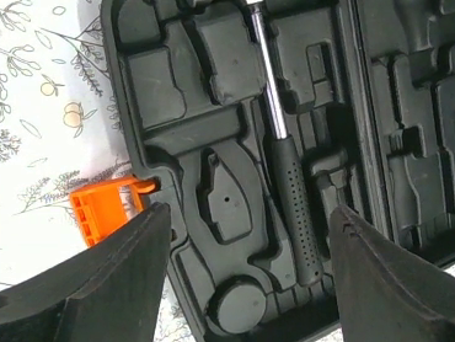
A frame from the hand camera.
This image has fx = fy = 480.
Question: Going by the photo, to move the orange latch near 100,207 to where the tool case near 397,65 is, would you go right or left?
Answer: Right.

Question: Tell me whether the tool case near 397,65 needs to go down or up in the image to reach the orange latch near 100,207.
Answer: Down.

